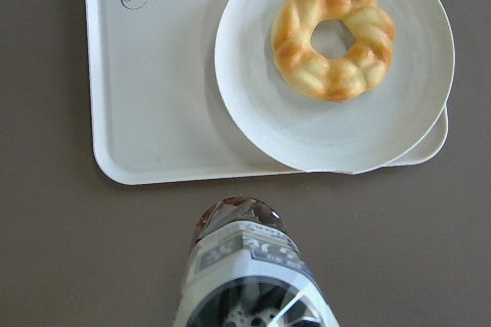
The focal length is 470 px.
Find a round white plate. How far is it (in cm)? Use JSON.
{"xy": [353, 136], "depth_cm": 41.1}
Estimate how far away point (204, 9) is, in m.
0.43
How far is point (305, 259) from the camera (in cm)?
41.2
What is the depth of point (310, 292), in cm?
18.7
